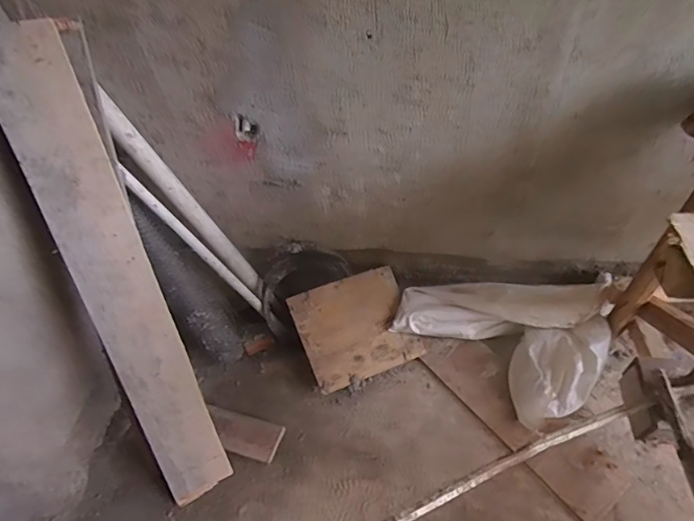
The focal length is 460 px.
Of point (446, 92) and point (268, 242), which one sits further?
point (268, 242)

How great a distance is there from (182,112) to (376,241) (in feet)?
2.27

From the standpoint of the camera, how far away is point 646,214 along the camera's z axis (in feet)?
4.14

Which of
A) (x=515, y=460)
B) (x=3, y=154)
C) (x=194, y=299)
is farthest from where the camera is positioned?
(x=194, y=299)

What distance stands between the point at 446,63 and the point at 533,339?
2.990ft

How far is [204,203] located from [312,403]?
0.71 m

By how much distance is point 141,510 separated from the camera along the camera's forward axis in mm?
1333

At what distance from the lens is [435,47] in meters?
1.00

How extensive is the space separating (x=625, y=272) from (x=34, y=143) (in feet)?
5.45

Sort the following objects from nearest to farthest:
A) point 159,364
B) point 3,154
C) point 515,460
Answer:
point 515,460 → point 3,154 → point 159,364

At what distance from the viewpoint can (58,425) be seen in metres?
1.24

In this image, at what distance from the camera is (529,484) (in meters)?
1.26

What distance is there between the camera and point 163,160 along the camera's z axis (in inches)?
51.37

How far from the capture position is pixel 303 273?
155.7 cm

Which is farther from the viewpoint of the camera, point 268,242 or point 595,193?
point 268,242

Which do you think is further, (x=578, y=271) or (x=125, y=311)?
(x=578, y=271)

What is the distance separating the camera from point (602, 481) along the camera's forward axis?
1239 millimetres

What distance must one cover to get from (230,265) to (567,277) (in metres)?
1.15

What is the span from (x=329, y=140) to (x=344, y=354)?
26.85 inches

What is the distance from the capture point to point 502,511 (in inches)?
48.33

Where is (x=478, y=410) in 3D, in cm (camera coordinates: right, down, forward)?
(40.8, 46.6, 140.5)

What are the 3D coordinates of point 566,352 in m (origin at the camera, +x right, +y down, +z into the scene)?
(0.676, 0.284, 1.382)

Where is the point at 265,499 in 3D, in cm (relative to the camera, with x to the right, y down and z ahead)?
(-22.8, 67.6, 131.0)
